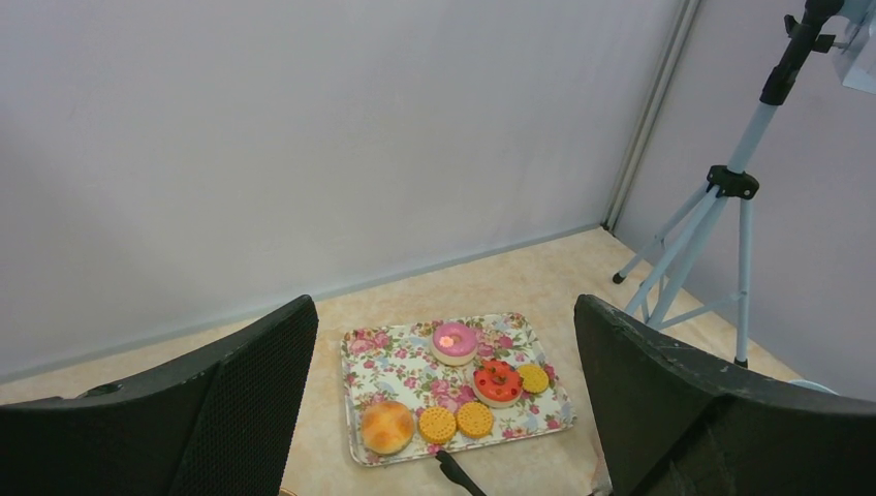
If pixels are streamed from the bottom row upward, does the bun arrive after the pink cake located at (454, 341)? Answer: no
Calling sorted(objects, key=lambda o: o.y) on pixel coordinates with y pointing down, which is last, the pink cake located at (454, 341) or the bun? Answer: the bun
